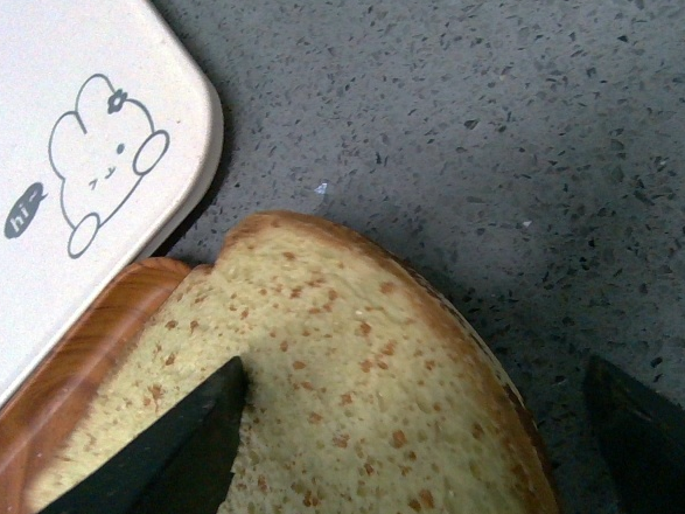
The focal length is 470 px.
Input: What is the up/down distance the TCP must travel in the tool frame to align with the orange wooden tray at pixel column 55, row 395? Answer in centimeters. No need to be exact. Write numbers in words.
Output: six centimetres down
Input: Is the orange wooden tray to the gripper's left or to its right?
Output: left
